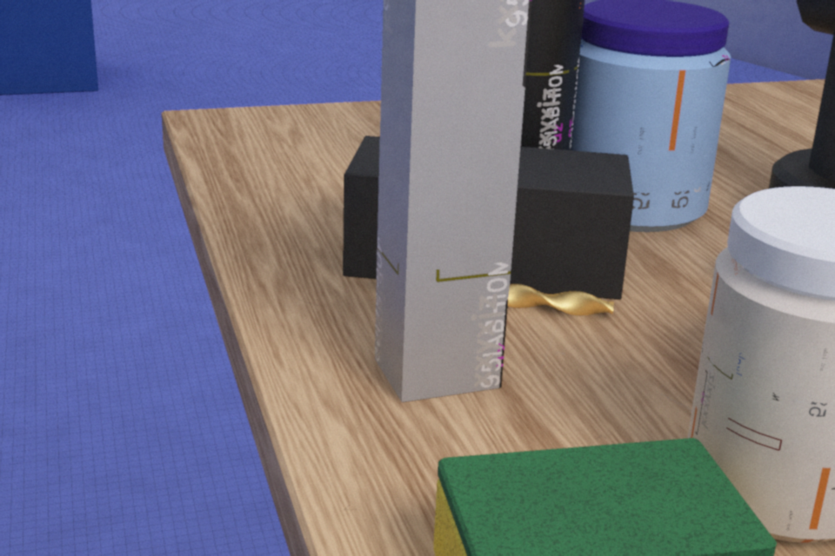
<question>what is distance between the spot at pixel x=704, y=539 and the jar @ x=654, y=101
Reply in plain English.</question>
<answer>I'd say 12.3 in.</answer>
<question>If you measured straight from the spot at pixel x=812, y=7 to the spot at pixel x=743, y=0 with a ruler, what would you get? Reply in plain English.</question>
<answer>137.1 in or so.</answer>
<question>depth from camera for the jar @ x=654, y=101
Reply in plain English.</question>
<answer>The depth is 22.9 in.</answer>
